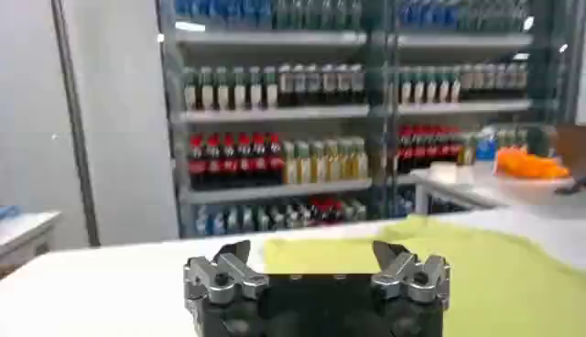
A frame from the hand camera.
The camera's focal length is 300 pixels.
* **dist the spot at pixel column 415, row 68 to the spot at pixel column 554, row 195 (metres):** 0.88
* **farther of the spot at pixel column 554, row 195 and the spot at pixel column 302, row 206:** spot at pixel column 302, row 206
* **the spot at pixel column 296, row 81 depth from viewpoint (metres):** 1.41
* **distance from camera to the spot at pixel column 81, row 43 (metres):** 1.74
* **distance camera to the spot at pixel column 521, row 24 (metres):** 1.66
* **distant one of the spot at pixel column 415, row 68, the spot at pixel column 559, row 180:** spot at pixel column 415, row 68
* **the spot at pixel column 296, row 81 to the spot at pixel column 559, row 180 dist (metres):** 1.12
